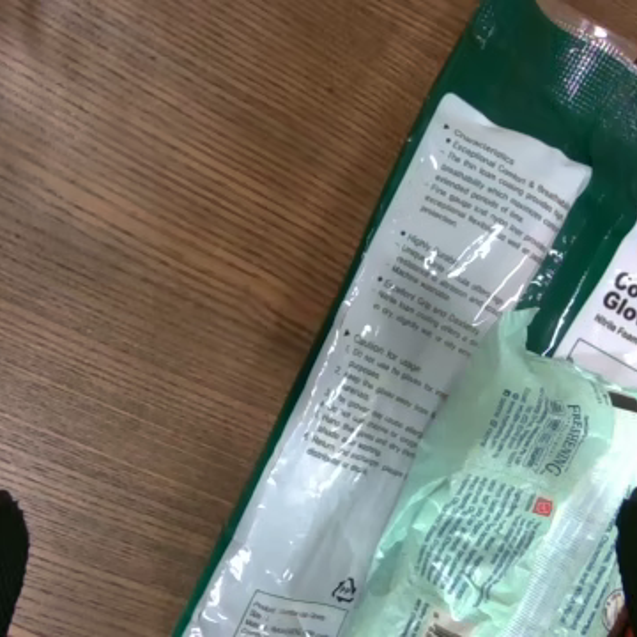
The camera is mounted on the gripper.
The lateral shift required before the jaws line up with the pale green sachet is 5.8 centimeters right.
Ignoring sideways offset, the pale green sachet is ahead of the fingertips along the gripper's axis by 4.9 centimeters.
